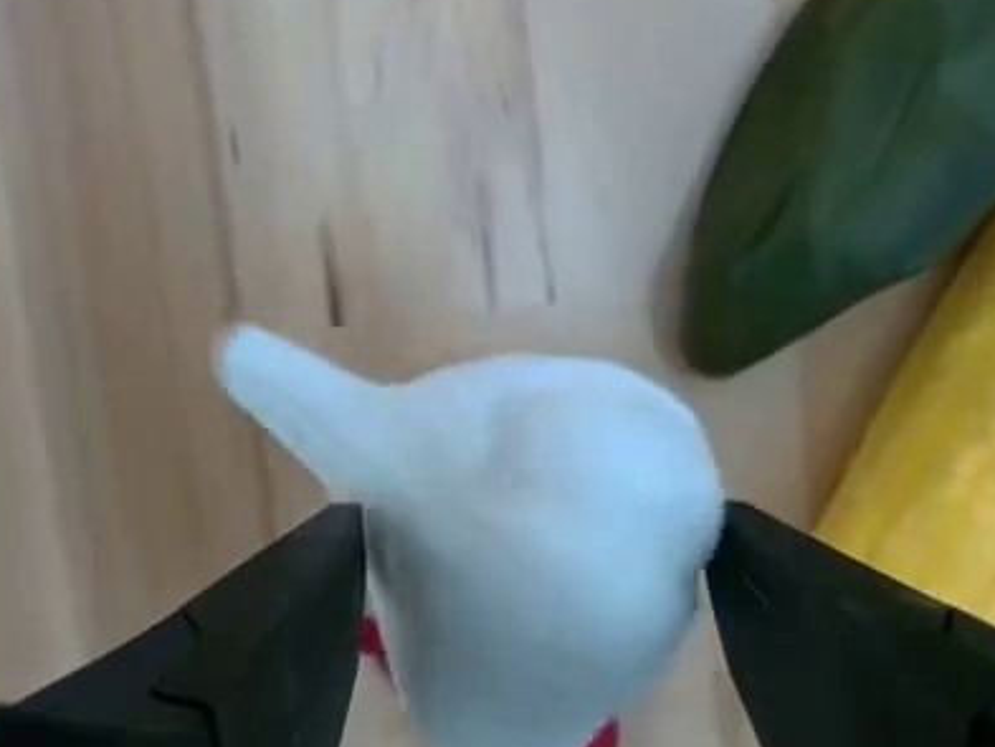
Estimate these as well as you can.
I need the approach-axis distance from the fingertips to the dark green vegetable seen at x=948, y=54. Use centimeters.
About 3.2 centimeters.
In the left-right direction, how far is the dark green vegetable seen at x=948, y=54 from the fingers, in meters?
Right 0.060 meters.
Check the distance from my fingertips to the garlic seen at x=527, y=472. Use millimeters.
About 14 millimeters.
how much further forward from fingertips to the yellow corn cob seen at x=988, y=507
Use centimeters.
About 1.0 centimeters.
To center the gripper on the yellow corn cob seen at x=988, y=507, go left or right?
Right.
